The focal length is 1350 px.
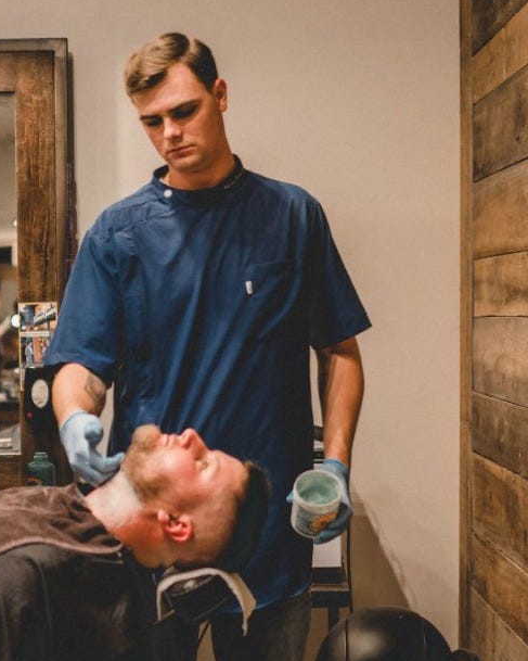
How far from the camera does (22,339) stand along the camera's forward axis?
331 cm

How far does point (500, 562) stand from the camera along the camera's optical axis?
9.79 feet

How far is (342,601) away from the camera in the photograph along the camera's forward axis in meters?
2.96

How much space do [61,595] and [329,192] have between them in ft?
6.04

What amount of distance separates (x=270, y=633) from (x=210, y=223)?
2.53 ft

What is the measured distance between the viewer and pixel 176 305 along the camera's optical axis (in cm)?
254

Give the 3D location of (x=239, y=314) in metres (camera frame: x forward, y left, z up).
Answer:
(2.52, 0.05, 0.03)

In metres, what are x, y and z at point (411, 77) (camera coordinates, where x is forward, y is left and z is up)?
(3.41, -0.36, 0.62)

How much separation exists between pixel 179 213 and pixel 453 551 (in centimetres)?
132

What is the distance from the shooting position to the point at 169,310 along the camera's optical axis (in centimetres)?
253

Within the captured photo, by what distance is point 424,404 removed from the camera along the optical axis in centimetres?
341

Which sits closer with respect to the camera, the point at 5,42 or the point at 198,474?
the point at 198,474

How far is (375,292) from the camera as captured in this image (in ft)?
11.2

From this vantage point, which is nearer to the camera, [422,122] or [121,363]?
[121,363]

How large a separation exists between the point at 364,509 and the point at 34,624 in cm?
179

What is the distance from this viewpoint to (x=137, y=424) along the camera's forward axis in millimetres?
2541

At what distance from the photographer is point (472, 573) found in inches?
130

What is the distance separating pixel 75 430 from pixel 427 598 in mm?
1433

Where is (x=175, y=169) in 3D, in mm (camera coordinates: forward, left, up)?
(2549, 167, 299)

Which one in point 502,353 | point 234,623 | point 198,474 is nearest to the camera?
point 198,474

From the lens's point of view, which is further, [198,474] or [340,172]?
[340,172]

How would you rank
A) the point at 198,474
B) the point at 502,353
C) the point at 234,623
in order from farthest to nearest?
the point at 502,353, the point at 234,623, the point at 198,474

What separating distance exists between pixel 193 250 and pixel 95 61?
1.02m
